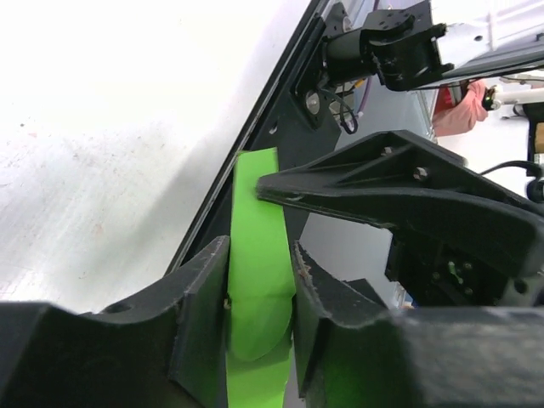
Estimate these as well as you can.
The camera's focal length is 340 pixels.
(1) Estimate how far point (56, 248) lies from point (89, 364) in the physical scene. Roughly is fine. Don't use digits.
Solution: Twenty-one centimetres.
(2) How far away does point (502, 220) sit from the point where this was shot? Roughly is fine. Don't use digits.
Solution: Eleven centimetres.
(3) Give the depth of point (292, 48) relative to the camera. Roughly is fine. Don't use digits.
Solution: Forty centimetres.
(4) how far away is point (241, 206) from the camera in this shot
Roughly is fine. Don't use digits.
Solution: Sixteen centimetres.
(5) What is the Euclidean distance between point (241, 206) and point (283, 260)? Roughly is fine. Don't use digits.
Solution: Four centimetres.
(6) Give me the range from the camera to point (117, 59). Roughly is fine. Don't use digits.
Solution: Twenty-four centimetres.
